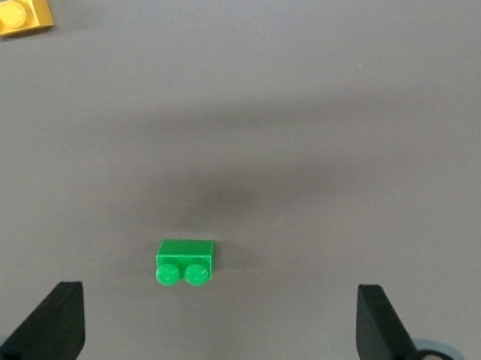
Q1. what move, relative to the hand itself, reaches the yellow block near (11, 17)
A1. left: 226 millimeters, up: 136 millimeters, forward: 301 millimeters

